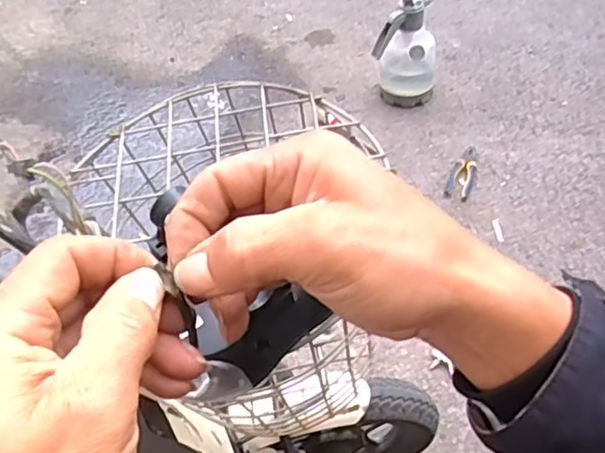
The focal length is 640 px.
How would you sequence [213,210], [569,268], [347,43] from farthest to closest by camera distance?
[347,43]
[569,268]
[213,210]

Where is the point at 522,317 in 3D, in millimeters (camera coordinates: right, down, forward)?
(87, 36, 249)

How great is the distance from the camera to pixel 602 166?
154.1 centimetres

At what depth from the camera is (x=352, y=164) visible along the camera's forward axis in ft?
0.82

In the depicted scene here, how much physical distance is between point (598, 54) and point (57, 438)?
1.93 m

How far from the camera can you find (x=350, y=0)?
81.69 inches

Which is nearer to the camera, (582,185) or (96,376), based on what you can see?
(96,376)

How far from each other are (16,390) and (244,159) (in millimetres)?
120

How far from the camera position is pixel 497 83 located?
1.77m

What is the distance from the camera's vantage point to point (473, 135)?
1642 mm

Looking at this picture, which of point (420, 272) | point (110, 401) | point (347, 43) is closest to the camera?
point (110, 401)

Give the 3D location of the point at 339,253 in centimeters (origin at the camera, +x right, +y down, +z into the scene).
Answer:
(1.3, 1.0, 22.6)

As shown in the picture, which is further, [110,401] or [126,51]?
[126,51]

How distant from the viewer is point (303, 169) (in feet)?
0.83

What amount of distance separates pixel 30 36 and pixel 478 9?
1430 millimetres

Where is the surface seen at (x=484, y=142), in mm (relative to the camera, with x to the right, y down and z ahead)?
(468, -215, 1619)

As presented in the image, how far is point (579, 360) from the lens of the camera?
0.813 feet

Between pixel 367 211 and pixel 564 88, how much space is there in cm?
170.7

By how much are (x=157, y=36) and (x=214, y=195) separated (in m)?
1.88

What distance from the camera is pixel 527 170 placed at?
153.9cm

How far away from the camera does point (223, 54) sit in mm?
1936

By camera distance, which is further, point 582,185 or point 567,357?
point 582,185

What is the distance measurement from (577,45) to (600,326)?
1824 millimetres
